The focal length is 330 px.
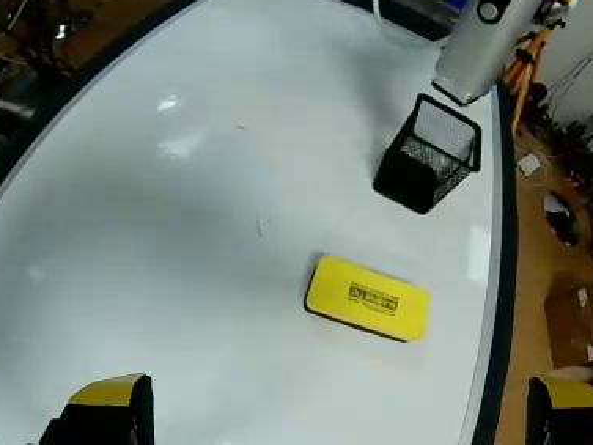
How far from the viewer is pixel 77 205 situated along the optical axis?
0.290 metres

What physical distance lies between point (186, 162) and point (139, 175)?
53mm

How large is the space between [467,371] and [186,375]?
10.58 inches

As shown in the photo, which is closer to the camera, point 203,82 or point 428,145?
point 428,145

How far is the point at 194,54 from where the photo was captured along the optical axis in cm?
41.9

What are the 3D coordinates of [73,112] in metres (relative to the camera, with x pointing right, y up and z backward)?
(-0.292, 0.142, -0.340)

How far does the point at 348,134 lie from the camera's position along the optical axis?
1.292ft

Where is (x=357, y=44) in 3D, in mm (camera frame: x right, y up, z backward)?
(95, 304, -501)

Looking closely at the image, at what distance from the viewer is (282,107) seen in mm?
394

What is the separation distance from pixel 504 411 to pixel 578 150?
2101mm

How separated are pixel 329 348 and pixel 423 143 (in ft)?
0.672

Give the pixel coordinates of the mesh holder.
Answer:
(430, 151)

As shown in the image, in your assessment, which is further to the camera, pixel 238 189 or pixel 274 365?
pixel 238 189

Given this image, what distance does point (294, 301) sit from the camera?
0.288 metres

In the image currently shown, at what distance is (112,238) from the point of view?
283 mm

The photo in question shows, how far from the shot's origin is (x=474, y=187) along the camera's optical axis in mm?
397

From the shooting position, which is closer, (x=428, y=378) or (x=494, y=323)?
(x=428, y=378)

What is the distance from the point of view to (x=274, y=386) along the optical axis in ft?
0.822
